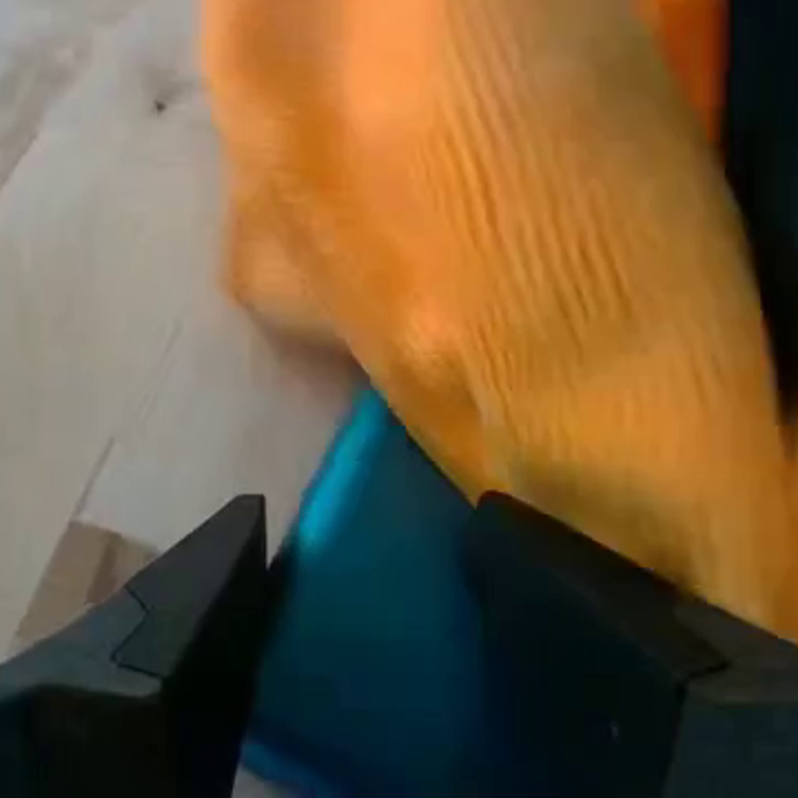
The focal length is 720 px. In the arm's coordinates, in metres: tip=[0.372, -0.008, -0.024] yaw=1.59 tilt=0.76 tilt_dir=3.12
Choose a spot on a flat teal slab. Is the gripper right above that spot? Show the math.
Flat teal slab: at (364, 599)
Spot straight below the gripper: (370, 531)
Offset right in the image ≈ -0.002 m
Offset up in the image ≈ -0.012 m
Image right, in the arm's axes = (cos(yaw), sin(yaw)) = (cos(1.59), sin(1.59)) = (-0.019, 1.000)
Image up, in the arm's axes = (-sin(yaw), cos(yaw)) = (-1.000, -0.019)
Move = offset right · image right + offset up · image up = -0.002 · (-0.019, 1.000) + (-0.012) · (-1.000, -0.019) = (0.012, -0.002) m
New position = tip + move = (0.372, -0.008) + (0.012, -0.002) = (0.384, -0.010) m
Length of the move = √(0.012² + (-0.002)²) = 0.012 m
Lined up (within 0.02 m)? 0.012 < 0.02, so yes
